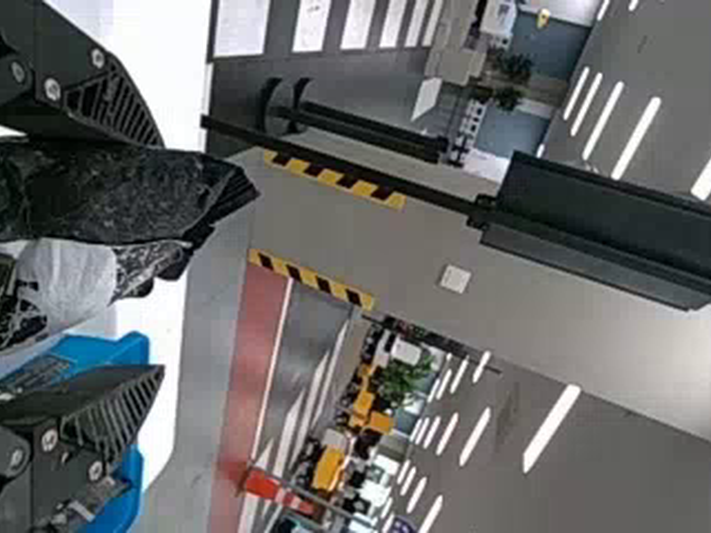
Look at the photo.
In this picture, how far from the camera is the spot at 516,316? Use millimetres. 2442
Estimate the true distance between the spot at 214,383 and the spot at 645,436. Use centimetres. 281.5
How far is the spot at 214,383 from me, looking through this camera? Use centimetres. 304.7
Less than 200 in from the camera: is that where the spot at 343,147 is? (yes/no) yes
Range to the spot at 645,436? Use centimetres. 321.6
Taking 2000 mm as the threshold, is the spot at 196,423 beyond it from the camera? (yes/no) yes
